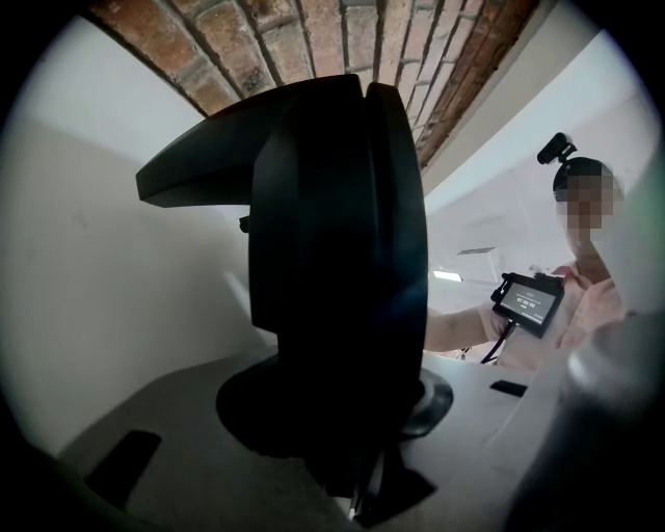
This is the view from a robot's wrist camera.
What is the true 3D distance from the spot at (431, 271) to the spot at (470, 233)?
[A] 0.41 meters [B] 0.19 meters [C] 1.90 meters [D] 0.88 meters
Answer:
C
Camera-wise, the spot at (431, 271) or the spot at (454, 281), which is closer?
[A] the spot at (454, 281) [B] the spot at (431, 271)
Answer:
A
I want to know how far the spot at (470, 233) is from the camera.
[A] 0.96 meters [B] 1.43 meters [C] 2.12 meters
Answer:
C
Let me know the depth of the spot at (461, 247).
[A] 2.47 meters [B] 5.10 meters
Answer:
A
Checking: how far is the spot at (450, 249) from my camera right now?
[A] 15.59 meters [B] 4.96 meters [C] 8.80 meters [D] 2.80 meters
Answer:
D
